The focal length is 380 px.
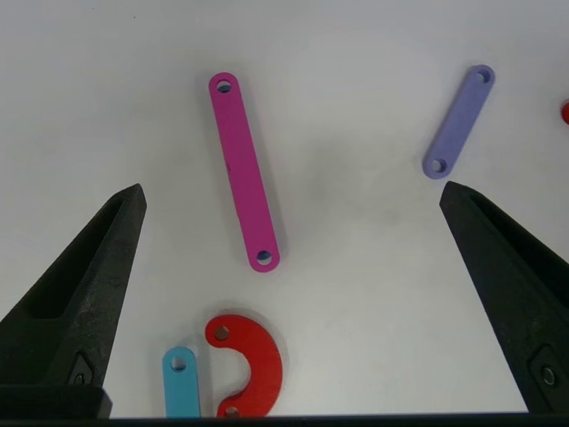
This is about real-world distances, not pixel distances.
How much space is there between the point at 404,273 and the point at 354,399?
0.287 ft

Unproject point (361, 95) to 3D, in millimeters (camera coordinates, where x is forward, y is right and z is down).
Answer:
(267, 53, -82)

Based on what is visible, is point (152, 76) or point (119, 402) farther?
point (152, 76)

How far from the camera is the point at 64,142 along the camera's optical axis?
24.6 centimetres

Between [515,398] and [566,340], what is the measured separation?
0.767 feet

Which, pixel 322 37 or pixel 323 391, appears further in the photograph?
pixel 322 37

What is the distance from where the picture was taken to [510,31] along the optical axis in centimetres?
28.2

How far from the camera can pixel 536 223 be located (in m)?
0.270

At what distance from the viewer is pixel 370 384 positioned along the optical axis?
251 mm

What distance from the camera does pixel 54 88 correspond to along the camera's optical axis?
24.9 cm

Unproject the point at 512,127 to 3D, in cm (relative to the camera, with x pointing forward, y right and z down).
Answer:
(27.5, 16.0, -6.0)

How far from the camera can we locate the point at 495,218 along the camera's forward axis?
10.1 centimetres

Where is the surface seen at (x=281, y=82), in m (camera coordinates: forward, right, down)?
(0.263, -0.002, -0.090)

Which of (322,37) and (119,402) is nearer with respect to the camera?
(119,402)

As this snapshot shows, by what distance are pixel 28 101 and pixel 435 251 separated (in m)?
0.292

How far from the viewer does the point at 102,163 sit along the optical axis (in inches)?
9.71

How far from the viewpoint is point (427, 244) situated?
261 millimetres

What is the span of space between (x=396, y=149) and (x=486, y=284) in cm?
17.9

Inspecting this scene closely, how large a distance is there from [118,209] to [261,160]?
16.2 cm

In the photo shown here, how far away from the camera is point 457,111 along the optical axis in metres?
0.266

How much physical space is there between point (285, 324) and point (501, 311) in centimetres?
17.0
